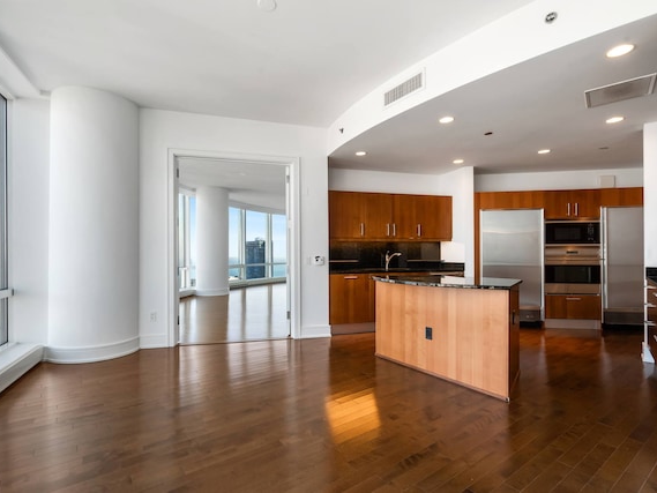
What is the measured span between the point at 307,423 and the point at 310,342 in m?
2.27

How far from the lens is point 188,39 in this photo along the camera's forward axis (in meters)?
2.95

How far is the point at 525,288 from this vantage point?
5.91 m

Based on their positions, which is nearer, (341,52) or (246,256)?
(341,52)

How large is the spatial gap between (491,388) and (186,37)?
3763 mm

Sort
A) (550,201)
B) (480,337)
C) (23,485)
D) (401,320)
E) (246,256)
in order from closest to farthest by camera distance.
1. (23,485)
2. (480,337)
3. (401,320)
4. (550,201)
5. (246,256)

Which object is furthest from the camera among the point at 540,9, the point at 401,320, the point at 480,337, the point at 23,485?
the point at 401,320

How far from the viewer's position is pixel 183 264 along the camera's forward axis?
9447 mm

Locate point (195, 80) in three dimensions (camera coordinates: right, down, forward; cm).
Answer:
(-134, -167, 366)

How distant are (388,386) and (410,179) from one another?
4.23 m

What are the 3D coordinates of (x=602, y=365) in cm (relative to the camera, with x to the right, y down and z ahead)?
(279, 122, 386)

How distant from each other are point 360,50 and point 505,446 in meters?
3.09

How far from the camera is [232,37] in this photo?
2.93 m

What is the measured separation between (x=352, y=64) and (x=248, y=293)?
7461 millimetres

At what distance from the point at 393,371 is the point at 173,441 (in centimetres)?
208

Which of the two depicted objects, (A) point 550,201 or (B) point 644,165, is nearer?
(B) point 644,165

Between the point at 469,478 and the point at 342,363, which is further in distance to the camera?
the point at 342,363

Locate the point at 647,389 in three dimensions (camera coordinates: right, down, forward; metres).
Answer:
(2.69, 1.21, 3.20)

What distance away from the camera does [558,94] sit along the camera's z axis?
3162 mm

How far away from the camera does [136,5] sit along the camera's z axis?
2531 mm

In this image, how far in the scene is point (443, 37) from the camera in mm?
2943

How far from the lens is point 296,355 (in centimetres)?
417

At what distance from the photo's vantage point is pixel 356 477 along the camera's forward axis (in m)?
1.93
